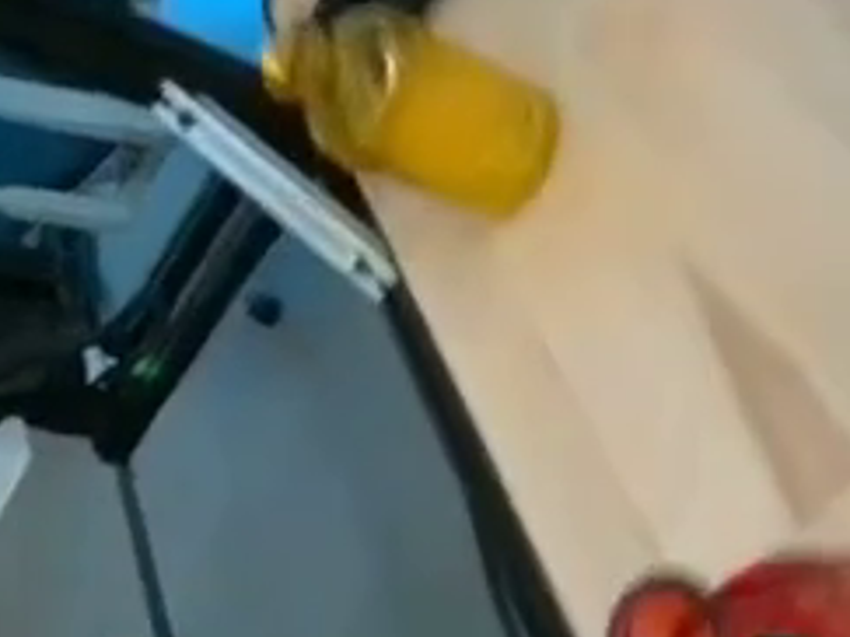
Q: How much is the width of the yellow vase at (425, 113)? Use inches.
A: Roughly 2.4 in.
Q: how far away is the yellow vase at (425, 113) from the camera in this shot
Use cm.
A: Roughly 46.8 cm.
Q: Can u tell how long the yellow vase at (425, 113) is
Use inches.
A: Roughly 5.0 in.
